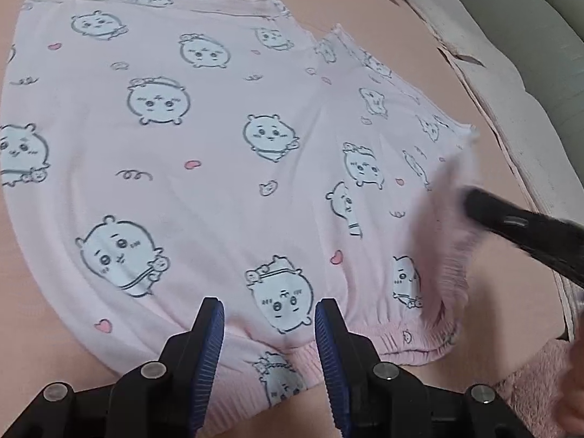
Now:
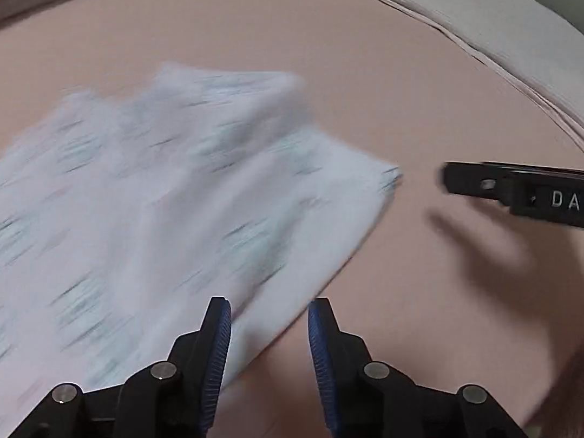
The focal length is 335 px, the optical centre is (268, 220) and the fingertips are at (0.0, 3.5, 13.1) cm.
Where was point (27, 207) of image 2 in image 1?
[228, 44]
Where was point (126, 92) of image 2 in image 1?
[308, 27]
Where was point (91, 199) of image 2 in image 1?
[290, 77]
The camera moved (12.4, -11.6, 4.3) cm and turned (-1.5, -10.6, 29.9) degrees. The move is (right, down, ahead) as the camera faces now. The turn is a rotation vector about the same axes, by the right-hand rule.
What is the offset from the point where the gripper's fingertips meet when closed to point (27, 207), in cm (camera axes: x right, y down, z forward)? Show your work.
Match in image 1: (228, 44)
Lens distortion: too large to triangulate
Depth ≈ 20.7 cm
Right of the camera ≈ -18.4 cm
Down from the camera ≈ -1.0 cm
From the fingertips = (right, down, depth) - fingertips = (-18.4, -1.0, 20.7) - (0.0, 3.5, 13.1) = (-18.4, -4.5, 7.6) cm
Between the fingers? no
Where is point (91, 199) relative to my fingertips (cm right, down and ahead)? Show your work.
Match in image 1: (290, 77)
Lens distortion: too large to triangulate
Depth ≈ 21.4 cm
Right of the camera ≈ -12.6 cm
Down from the camera ≈ -1.5 cm
From the fingertips = (right, down, depth) - fingertips = (-12.6, -1.5, 21.4) - (0.0, 3.5, 13.1) = (-12.6, -5.0, 8.3) cm
Between the fingers? no
